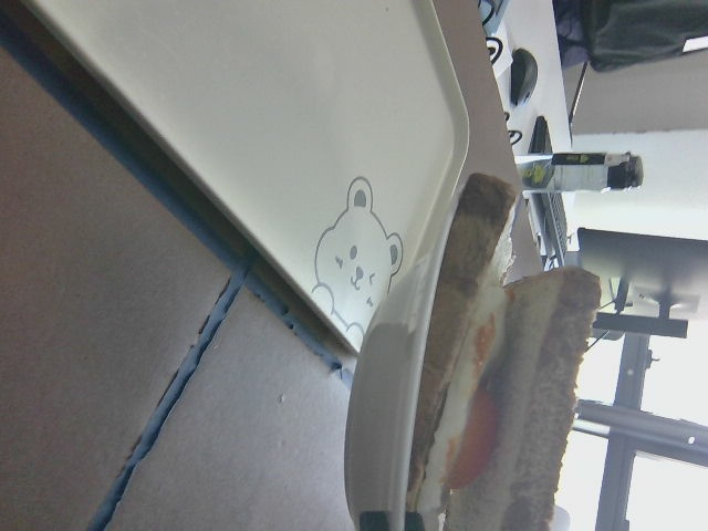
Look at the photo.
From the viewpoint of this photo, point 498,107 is 624 millimetres away.
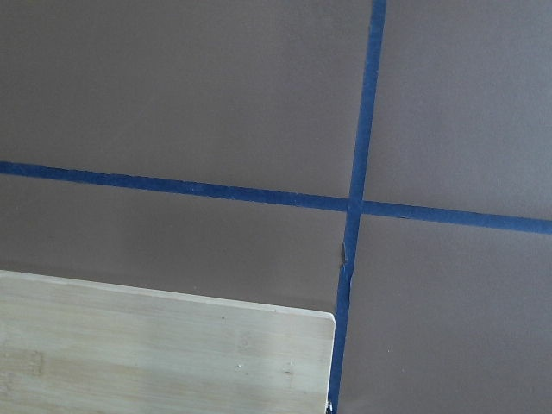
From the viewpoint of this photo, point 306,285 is 302 millimetres away.
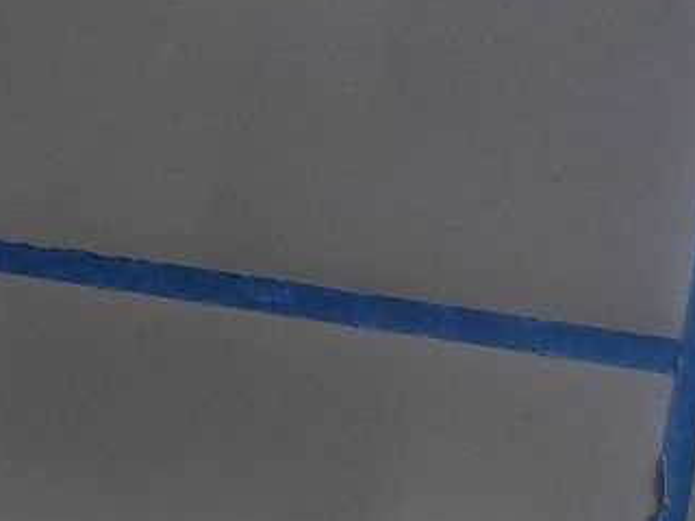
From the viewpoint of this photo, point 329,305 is 290 millimetres away.
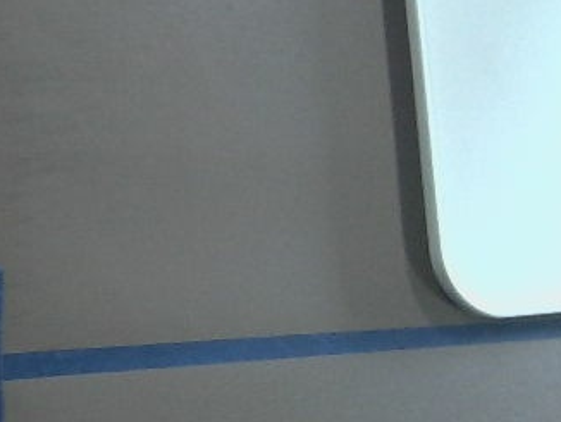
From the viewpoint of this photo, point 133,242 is 308 millimetres away.
